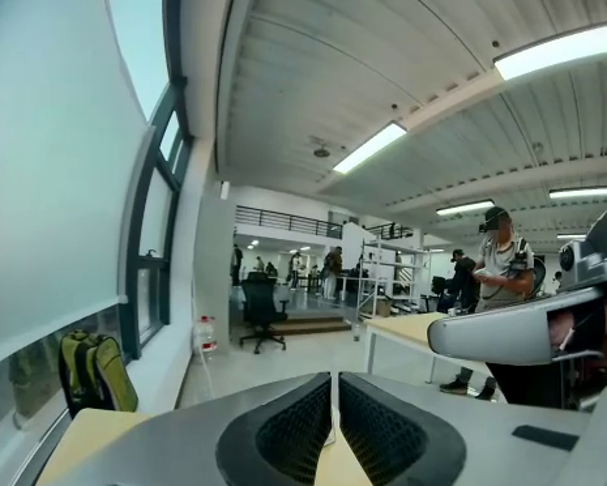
The surface at (229, 227) has a depth from the camera of 2.30 metres.
The z-distance from the camera to the surface at (209, 335) is 1.86 metres.
Comparing the surface at (243, 366) with the surface at (227, 163), the object at greater depth is the surface at (227, 163).
The surface at (409, 324) sits 1.13 metres from the camera.
The image puts the surface at (188, 269) at a depth of 2.03 metres.
